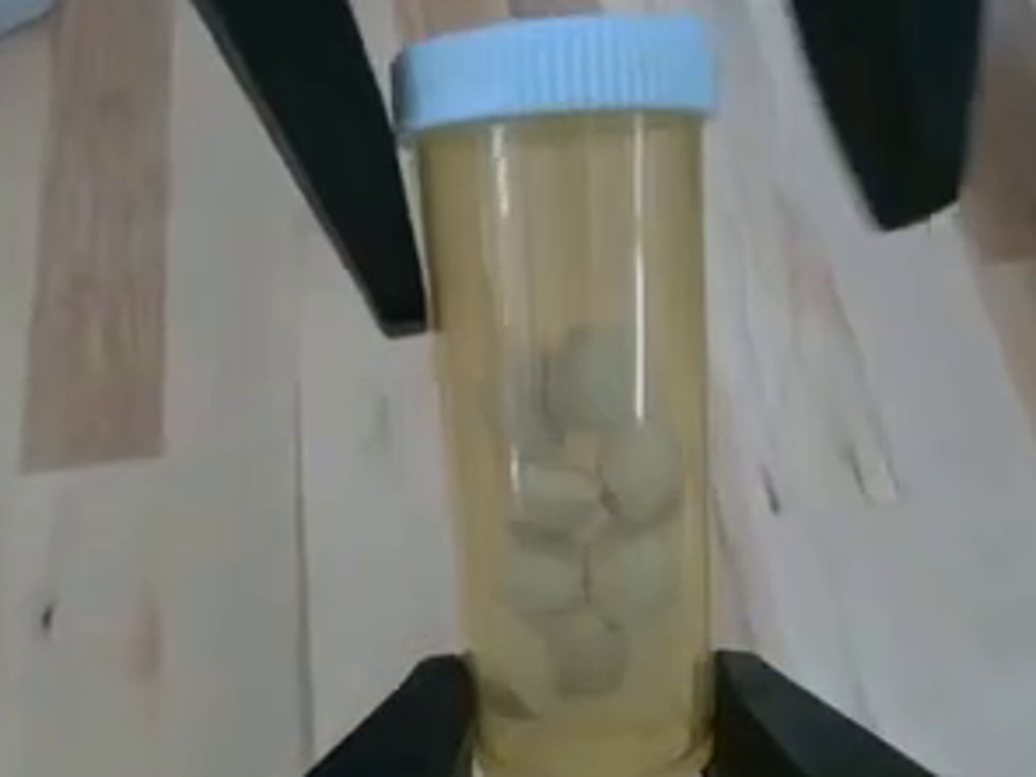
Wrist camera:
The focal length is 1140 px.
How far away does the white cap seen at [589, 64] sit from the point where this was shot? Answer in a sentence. It's roughly 8 centimeters from the lens.
